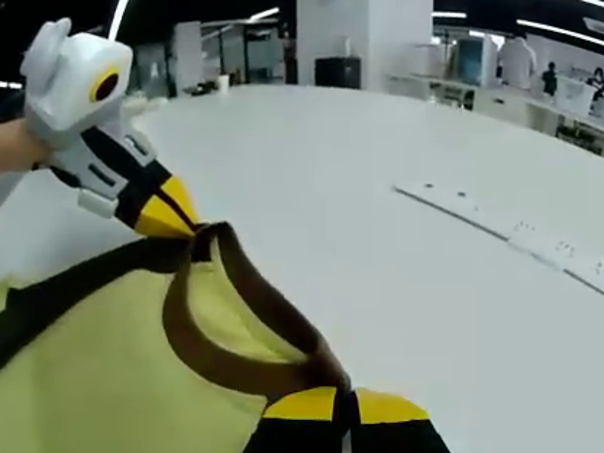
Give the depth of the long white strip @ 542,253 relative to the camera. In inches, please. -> 7.2
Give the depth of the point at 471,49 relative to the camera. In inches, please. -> 64.2
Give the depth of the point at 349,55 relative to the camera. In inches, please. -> 94.8
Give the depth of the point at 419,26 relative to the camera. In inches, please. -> 96.1
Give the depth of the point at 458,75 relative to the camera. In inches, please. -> 73.1
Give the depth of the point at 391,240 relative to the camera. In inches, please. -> 8.4
